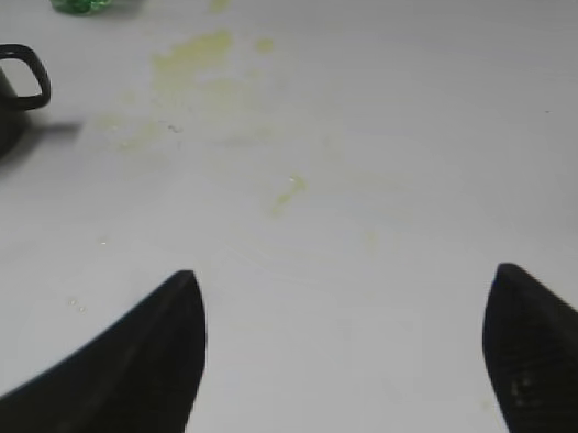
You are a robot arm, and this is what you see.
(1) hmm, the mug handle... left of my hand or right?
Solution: From what I can see, left.
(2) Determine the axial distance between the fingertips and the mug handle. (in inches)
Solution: About 11.7 inches.
